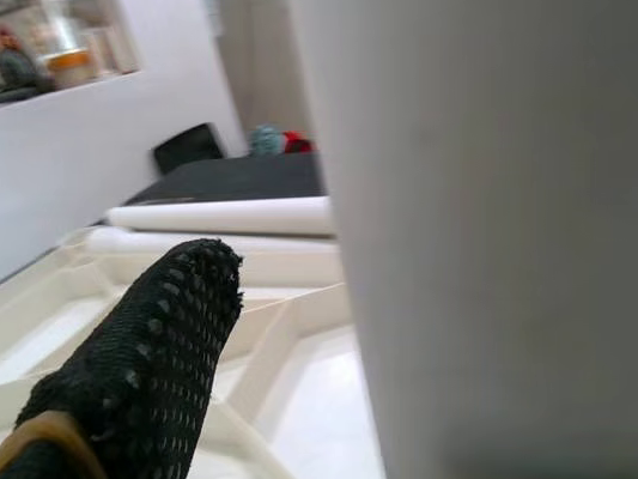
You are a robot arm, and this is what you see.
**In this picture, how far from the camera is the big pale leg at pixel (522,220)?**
4.2 cm

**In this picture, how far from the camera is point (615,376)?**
5.0 cm

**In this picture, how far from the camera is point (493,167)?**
4.0 cm

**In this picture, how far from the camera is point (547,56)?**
3.5 cm

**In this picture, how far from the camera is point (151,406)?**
6.4 cm

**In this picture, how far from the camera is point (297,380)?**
25.1 cm

